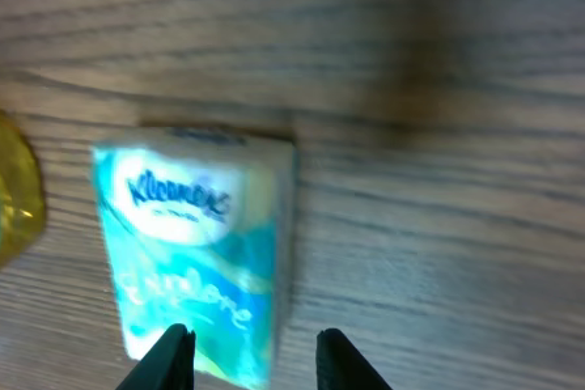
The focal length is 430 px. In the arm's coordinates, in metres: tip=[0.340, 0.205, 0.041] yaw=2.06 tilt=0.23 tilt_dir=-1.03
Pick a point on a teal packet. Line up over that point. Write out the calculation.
Teal packet: pixel (194, 186)
Where the gripper would land: (297, 252)
Gap right in the image ≈ -0.025 m
Gap up in the image ≈ 0.028 m
Image right, in the arm's axes = (cos(yaw), sin(yaw)) = (cos(2.06), sin(2.06)) = (-0.470, 0.883)
Image up, in the arm's axes = (-sin(yaw), cos(yaw)) = (-0.883, -0.470)
Move = gap right * image right + gap up * image up = -0.025 * (-0.470, 0.883) + 0.028 * (-0.883, -0.470) = (-0.013, -0.035) m
New position = tip + move = (0.340, 0.205) + (-0.013, -0.035) = (0.327, 0.170) m
Distance to move = sqrt((-0.013)^2 + (-0.035)^2) = 0.037 m
Lined up before moving (within 0.02 m)? 0.037 >= 0.02, so no
